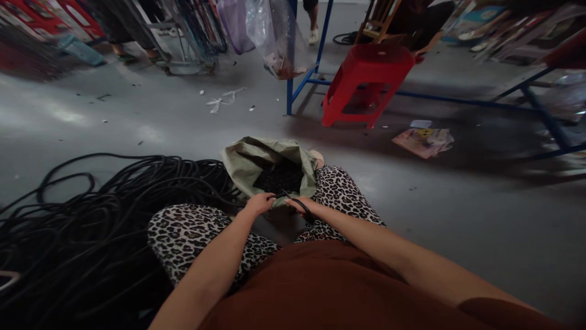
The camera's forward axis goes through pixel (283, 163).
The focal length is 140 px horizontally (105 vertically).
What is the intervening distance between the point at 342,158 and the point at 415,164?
1.567ft

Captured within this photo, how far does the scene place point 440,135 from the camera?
2.840ft

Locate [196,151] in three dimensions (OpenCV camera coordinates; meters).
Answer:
(-0.643, -0.120, 1.075)

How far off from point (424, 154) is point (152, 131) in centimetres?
199.1

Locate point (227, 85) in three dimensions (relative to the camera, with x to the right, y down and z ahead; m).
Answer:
(-0.551, -1.033, 1.438)

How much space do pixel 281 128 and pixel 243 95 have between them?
603mm

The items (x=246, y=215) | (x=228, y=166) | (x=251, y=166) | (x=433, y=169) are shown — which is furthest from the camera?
(x=433, y=169)

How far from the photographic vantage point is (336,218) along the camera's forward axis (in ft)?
1.083

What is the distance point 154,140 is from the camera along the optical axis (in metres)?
1.103

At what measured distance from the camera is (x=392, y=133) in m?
1.046

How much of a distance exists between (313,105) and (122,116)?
1585mm

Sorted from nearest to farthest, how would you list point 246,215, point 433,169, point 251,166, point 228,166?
point 246,215 < point 228,166 < point 251,166 < point 433,169

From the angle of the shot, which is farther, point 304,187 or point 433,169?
point 433,169

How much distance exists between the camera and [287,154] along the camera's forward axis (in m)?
0.672

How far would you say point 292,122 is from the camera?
3.728 feet

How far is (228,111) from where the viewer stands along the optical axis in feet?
3.997

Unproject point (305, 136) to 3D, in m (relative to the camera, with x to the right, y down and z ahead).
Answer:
(0.164, -0.263, 1.070)

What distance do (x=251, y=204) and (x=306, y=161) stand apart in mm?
324

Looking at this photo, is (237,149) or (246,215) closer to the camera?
(246,215)

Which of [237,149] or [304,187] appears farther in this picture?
[237,149]

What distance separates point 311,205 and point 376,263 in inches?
7.42

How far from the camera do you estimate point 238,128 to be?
1157 millimetres

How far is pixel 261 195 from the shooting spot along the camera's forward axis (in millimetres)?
457
